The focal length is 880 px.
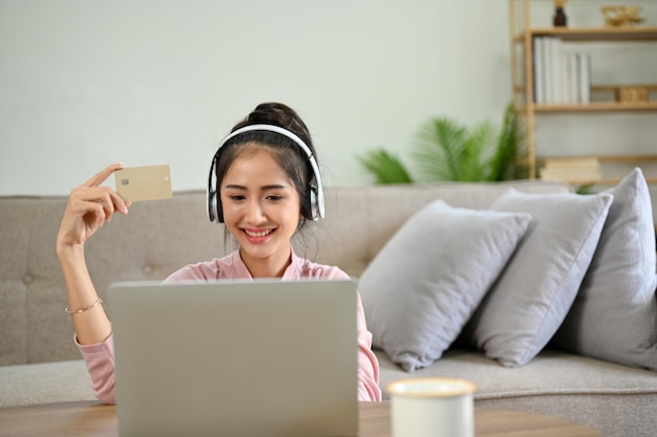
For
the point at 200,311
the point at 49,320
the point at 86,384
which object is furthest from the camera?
the point at 49,320

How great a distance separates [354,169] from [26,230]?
2.47 meters

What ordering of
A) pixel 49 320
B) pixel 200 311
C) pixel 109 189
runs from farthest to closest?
1. pixel 49 320
2. pixel 109 189
3. pixel 200 311

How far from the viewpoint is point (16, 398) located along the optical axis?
196cm

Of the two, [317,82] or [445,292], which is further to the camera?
[317,82]

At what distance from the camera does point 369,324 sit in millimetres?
2295

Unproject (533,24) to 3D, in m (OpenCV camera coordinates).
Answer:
(1.13, -1.07, 4.86)

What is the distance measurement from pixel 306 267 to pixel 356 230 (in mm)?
980

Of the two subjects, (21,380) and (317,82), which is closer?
(21,380)

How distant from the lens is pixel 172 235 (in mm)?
2512

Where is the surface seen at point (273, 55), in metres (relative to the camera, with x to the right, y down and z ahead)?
(-0.29, -0.86, 4.62)

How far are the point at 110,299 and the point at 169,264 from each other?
1603mm

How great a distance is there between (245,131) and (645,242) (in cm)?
113

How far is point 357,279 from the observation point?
2590 millimetres

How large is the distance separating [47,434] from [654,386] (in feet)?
4.59

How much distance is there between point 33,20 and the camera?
14.4 feet

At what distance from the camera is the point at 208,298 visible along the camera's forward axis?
92 centimetres

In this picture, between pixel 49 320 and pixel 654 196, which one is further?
pixel 654 196

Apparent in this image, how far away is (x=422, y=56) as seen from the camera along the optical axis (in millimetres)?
4750

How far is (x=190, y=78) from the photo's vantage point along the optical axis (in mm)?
4535

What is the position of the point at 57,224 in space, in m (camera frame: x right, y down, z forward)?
(-0.76, 0.02, 2.47)

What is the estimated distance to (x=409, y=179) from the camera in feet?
15.2

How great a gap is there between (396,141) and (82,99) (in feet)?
5.39
